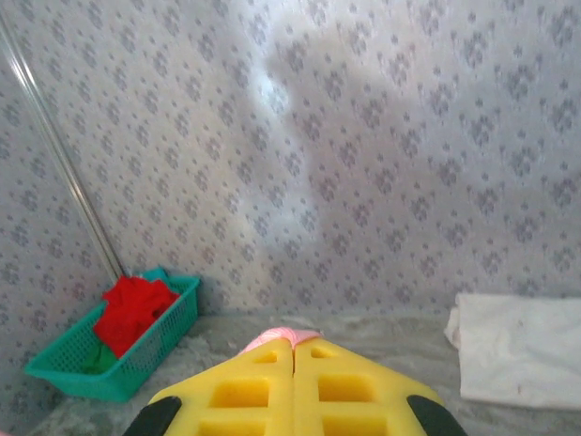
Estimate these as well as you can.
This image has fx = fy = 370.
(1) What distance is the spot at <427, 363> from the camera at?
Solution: 64.8 centimeters
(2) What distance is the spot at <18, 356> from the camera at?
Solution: 80.1 centimeters
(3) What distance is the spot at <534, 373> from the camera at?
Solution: 55.2 centimeters
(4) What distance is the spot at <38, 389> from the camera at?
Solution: 83.0 centimeters
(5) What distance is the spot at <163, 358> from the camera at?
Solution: 84.9 centimeters
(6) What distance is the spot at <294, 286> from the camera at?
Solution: 88.2 centimeters
